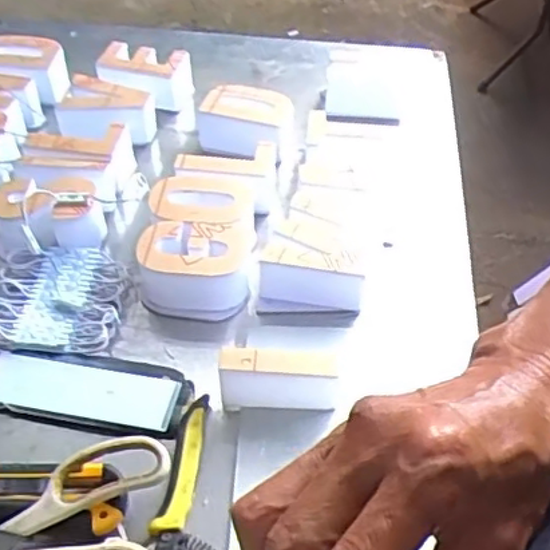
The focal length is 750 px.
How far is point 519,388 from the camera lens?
0.924 feet

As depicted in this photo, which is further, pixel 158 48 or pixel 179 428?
pixel 158 48

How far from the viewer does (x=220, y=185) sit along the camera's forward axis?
25.35 inches

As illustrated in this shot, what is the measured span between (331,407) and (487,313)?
1.182 m

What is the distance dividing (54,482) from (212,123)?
1.239ft

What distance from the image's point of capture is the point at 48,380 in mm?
540

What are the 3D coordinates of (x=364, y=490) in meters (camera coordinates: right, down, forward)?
(0.030, 0.071, 0.247)

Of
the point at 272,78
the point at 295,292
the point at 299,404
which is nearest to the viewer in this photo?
the point at 299,404

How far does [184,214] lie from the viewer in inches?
24.03

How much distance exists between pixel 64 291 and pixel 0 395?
0.098 m

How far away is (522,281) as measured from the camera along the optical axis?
164.2 centimetres

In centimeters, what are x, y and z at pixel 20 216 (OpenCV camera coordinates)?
(-20.0, -4.6, 60.1)

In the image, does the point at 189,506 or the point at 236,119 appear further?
the point at 236,119

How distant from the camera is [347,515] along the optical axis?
9.68 inches

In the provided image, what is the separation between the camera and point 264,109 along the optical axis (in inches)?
28.07

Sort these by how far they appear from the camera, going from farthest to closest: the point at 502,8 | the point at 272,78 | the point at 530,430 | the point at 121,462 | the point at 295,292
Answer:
1. the point at 502,8
2. the point at 272,78
3. the point at 295,292
4. the point at 121,462
5. the point at 530,430

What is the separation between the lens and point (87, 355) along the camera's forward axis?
0.560 meters

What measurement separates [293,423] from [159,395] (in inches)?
3.79

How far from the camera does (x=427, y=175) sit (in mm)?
716

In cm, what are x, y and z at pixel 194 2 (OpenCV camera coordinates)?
(-25.9, -88.2, 243.9)

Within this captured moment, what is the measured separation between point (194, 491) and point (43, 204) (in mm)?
269

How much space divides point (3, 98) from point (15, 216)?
163 millimetres

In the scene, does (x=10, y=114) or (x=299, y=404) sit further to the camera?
(x=10, y=114)
